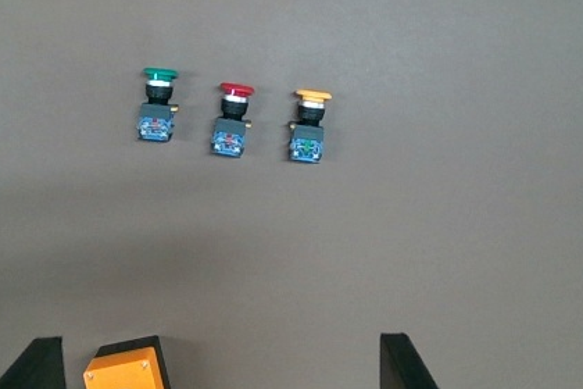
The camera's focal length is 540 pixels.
side shift to align with the yellow button at (x=310, y=127) (centimetres) = right by 7.2
the yellow button at (x=310, y=127) offset above or below gripper aim (wrist camera) (centimetres) = up by 3.5
depth to the yellow button at (x=310, y=127) (centimetres) = 58.2
